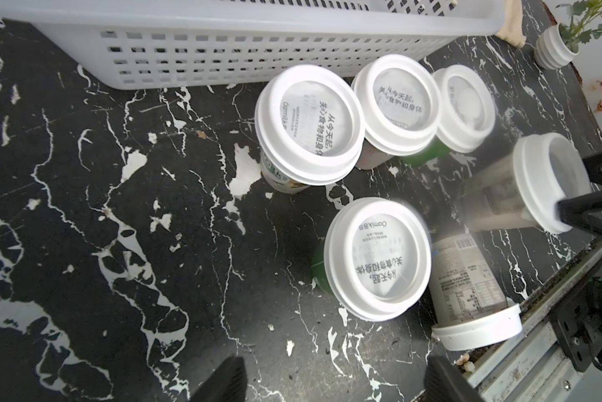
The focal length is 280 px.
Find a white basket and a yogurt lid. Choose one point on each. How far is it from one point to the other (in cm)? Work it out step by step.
White basket: at (151, 27), depth ~ 11.8 cm
Yogurt lid: at (309, 116), depth ~ 17.8 cm
Gap in the image plane ~ 6.3 cm
Depth gap = 17.8 - 11.8 = 6.0 cm
Distance = sqrt(gap in the image plane**2 + depth gap**2) = sqrt(6.3**2 + 6.0**2) = 8.7 cm
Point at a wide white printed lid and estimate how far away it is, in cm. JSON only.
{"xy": [376, 241], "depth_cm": 17.8}
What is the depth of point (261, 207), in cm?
22.1
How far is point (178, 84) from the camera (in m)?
0.20
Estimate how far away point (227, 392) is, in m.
0.08
